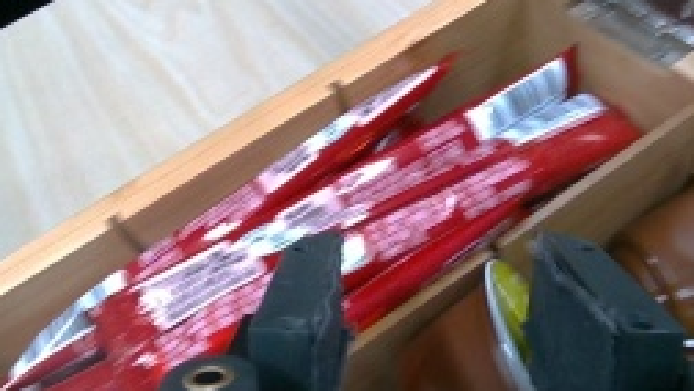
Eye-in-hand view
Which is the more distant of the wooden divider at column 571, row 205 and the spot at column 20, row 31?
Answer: the spot at column 20, row 31
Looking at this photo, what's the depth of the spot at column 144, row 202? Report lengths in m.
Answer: approx. 0.162 m
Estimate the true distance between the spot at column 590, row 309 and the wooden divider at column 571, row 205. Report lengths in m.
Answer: approx. 0.065 m
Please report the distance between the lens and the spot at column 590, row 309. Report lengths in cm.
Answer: approx. 7.4 cm
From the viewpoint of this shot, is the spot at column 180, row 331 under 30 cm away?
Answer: yep
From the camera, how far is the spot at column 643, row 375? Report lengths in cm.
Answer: approx. 6.7 cm
